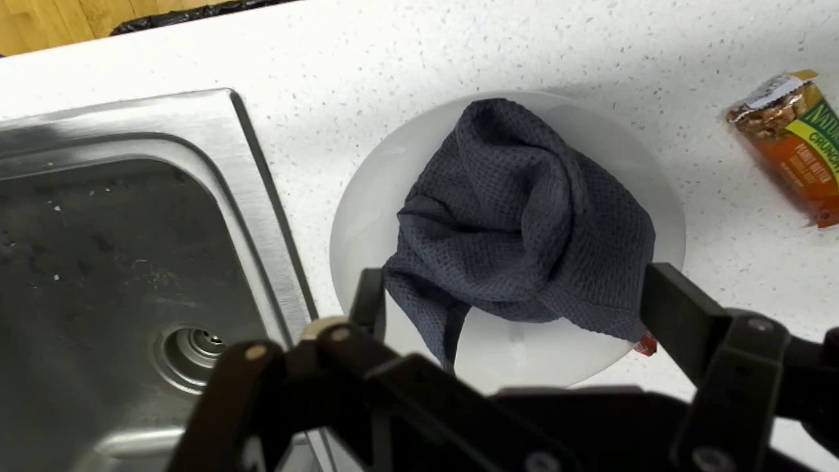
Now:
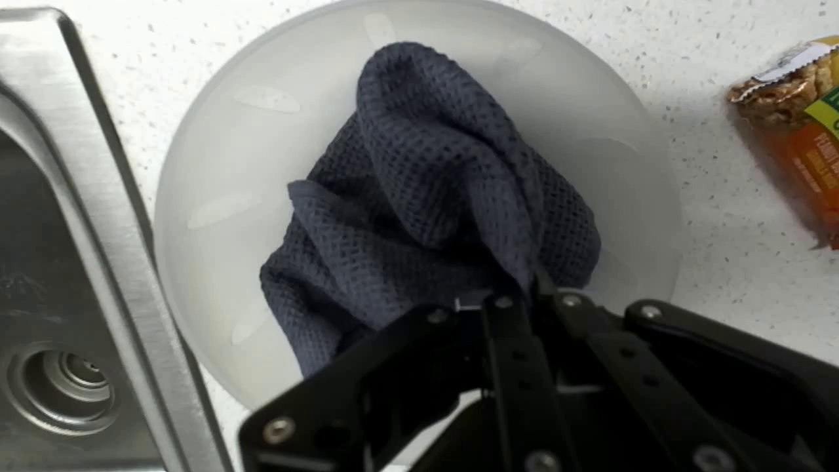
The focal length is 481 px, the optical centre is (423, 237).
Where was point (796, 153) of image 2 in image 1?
[781, 158]
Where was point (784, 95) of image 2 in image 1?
[769, 117]
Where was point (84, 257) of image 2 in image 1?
[244, 260]
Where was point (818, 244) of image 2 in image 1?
[808, 223]
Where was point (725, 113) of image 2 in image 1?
[727, 128]
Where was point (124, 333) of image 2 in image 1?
[272, 313]
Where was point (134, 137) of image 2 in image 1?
[281, 173]
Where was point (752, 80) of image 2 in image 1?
[745, 106]
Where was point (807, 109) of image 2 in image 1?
[788, 126]
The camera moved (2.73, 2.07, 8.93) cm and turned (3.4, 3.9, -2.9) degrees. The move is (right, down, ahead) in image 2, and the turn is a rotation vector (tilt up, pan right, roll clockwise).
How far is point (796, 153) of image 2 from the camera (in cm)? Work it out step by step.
Match in image 1: (781, 158)
Lens distortion: small
Without the rotation = (781, 158) rotated by (-3.4, -3.9, 2.9) degrees = (733, 206)
Disparity in x = 733 - 796 = -63 px
Pixels from centre = 733 - 423 = 310 px
Depth = (focal length · move right - pixels from centre · move ahead) / disparity = (481 · 2.73 - 310 · 8.93) / (-63) = (1313.13 - 2768.3) / (-63) = -1455.17 / (-63) = 23.1 cm
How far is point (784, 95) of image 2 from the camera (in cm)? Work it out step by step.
Match in image 1: (769, 117)
Lens distortion: small
Without the rotation = (769, 117) rotated by (-3.4, -3.9, 2.9) degrees = (723, 167)
Disparity in y = 167 - 95 = 72 px
Pixels from centre = 167 - 237 = -70 px
Depth = (focal length · move down - pixels from centre · move ahead) / disparity = (481 · 2.07 - (-70) · 8.93) / 72 = (995.67 - (-625.1)) / 72 = 1620.77 / 72 = 22.5 cm
